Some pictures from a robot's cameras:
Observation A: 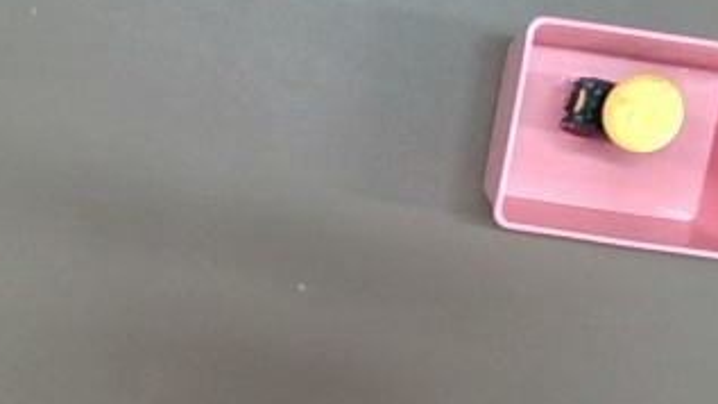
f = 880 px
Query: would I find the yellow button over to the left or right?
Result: right
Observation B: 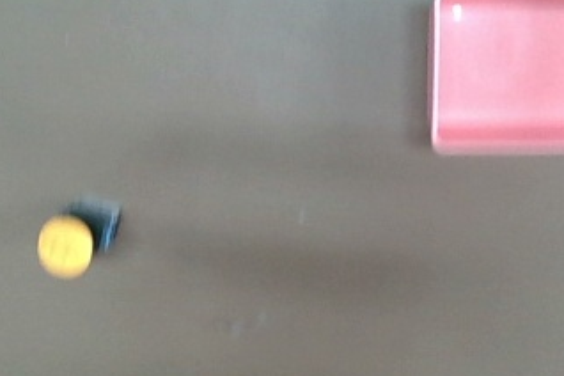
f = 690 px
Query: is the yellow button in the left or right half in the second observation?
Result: left
